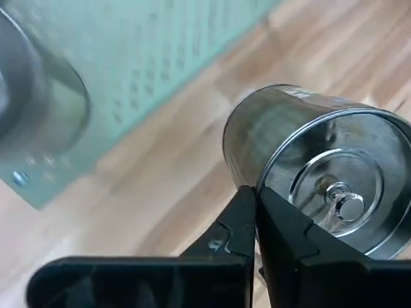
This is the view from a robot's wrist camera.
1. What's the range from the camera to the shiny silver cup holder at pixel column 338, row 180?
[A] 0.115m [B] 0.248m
[A] 0.115m
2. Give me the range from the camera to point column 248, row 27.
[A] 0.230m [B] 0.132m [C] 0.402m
[A] 0.230m
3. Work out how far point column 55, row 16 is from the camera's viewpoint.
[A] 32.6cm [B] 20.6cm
[B] 20.6cm
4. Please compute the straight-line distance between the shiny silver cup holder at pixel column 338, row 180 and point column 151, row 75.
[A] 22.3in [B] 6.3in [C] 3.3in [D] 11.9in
[B] 6.3in
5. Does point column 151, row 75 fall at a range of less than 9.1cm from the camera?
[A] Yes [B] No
[B] No
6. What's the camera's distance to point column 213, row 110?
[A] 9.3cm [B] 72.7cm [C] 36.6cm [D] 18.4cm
[C] 36.6cm
